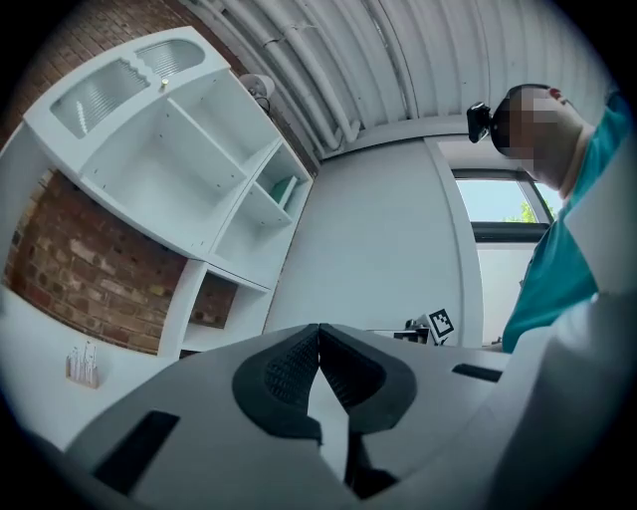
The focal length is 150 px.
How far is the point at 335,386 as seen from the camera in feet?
0.26

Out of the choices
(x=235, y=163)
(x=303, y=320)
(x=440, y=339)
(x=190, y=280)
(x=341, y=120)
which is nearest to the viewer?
(x=440, y=339)

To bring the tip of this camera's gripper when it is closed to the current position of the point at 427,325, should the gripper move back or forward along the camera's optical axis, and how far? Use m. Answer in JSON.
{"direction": "forward", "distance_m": 0.131}

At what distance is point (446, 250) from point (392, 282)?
0.32 m

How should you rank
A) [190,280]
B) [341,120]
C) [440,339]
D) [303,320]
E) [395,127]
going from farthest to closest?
1. [395,127]
2. [341,120]
3. [303,320]
4. [190,280]
5. [440,339]

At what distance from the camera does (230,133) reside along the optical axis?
1.927ft

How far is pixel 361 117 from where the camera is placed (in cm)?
112.4

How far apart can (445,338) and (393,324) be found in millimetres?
420

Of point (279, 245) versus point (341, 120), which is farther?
point (341, 120)

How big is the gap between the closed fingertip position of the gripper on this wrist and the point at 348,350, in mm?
38

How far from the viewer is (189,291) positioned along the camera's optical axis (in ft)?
1.16

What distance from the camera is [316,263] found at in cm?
95.8

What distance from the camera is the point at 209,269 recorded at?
380 mm

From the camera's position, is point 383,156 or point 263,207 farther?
point 383,156

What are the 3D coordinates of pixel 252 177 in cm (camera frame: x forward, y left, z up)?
(49.5, 23.7, 28.1)

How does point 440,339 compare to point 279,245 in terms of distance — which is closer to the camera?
point 440,339

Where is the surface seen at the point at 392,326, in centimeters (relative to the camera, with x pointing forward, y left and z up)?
(59.4, -34.1, -32.6)

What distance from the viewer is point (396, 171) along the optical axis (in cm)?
97.1

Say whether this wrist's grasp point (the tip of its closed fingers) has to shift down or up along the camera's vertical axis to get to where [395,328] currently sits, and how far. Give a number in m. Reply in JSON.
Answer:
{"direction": "down", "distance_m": 0.278}

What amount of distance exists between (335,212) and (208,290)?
3.068 ft

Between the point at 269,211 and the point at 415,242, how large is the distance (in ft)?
2.46

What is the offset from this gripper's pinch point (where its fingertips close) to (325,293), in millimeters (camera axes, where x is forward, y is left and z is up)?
(721, -44, -171)

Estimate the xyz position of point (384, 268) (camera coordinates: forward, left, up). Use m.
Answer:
(0.731, -0.349, -0.076)

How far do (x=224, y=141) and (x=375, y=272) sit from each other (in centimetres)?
102.3

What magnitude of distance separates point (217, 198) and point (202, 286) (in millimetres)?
408

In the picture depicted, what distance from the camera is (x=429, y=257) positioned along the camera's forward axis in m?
0.64

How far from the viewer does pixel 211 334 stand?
1.584 ft
